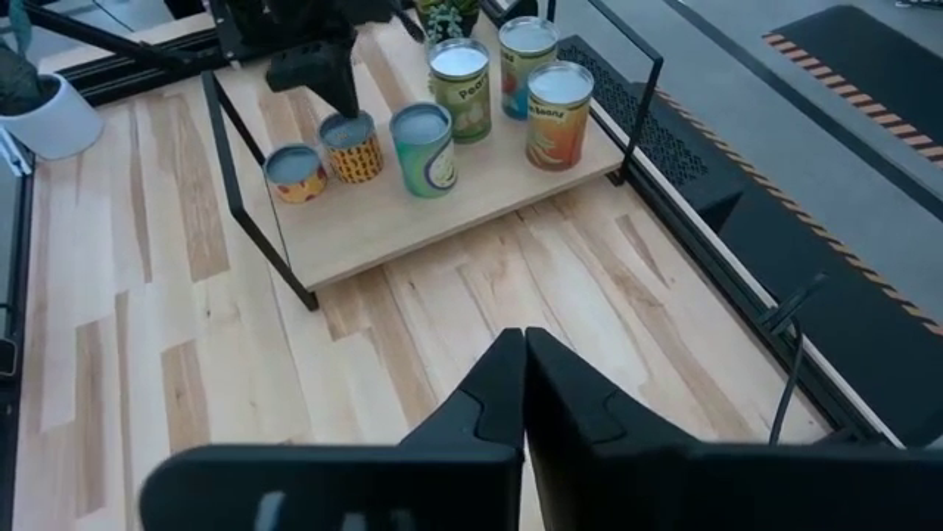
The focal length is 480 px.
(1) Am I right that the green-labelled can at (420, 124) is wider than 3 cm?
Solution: yes
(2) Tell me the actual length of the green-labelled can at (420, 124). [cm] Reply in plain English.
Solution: The span of the green-labelled can at (420, 124) along its longest direction is 10.0 cm.
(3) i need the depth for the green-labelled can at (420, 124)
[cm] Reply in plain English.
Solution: The camera depth at the green-labelled can at (420, 124) is 51.5 cm.
